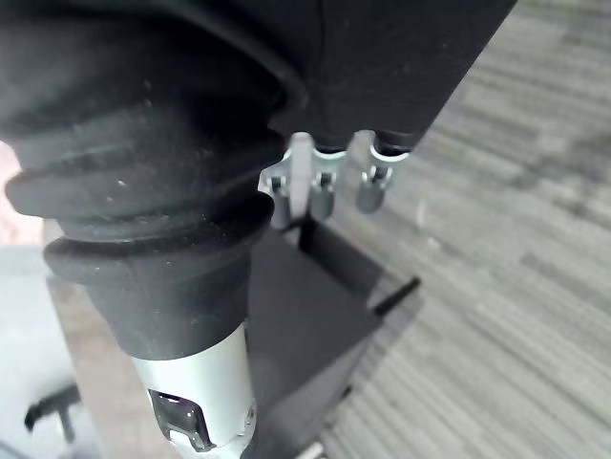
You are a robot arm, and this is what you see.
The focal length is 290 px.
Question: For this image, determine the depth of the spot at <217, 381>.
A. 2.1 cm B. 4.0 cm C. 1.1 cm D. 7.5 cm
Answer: D.

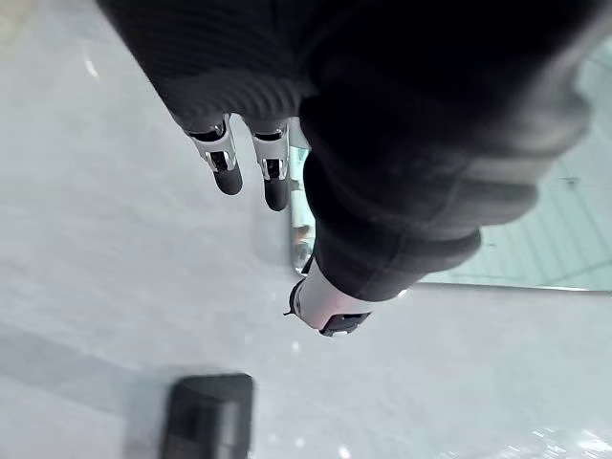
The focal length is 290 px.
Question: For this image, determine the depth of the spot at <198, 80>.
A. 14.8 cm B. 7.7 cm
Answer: B.

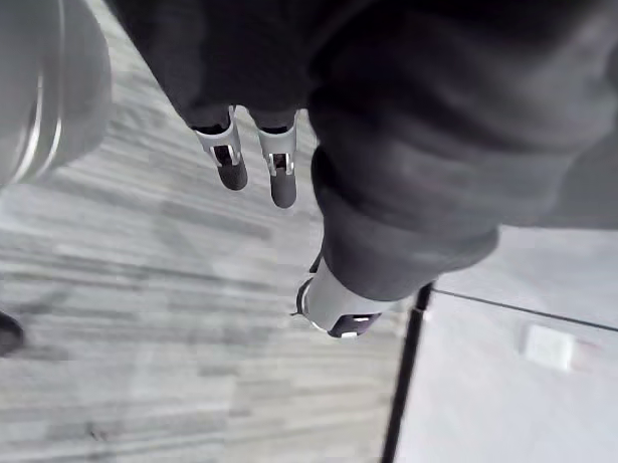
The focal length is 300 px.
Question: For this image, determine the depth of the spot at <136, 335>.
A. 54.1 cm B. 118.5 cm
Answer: A.

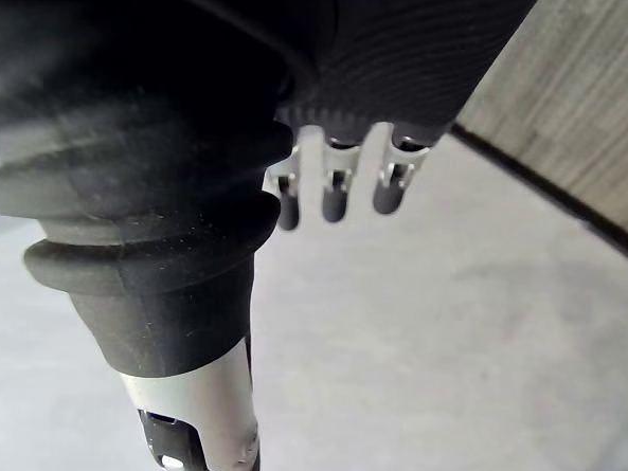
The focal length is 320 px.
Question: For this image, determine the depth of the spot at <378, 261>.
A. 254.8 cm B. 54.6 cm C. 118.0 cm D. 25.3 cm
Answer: B.

